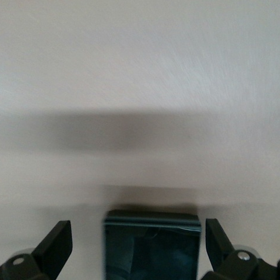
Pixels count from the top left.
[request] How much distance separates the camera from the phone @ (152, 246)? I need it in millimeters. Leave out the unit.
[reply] 165
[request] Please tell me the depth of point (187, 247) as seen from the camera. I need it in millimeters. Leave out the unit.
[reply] 162
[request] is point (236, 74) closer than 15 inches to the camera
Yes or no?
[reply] Yes.
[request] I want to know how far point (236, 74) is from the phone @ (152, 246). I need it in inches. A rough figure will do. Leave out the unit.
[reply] 5
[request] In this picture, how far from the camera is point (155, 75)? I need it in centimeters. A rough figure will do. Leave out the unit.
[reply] 16
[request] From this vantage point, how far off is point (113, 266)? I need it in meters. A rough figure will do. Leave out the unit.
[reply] 0.17
